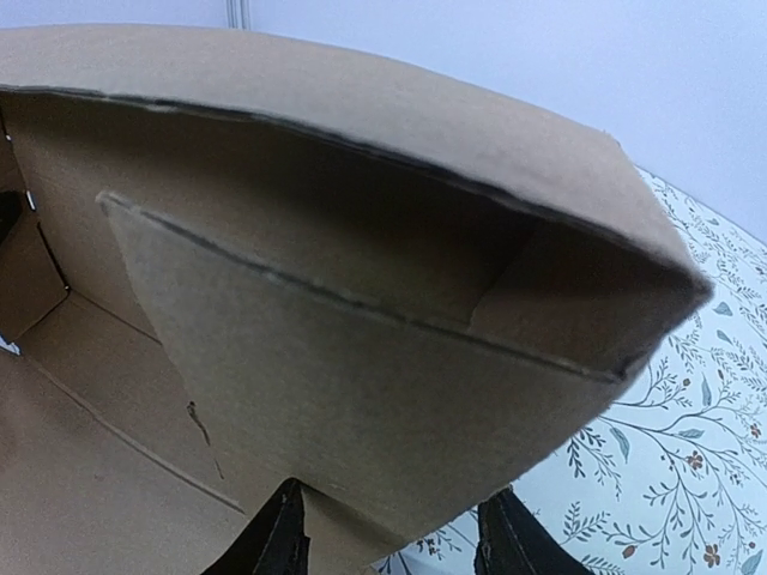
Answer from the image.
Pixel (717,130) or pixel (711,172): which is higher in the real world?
pixel (717,130)
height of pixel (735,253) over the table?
approximately 0 millimetres
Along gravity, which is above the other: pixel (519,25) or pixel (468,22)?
pixel (519,25)
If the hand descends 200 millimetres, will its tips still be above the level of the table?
no
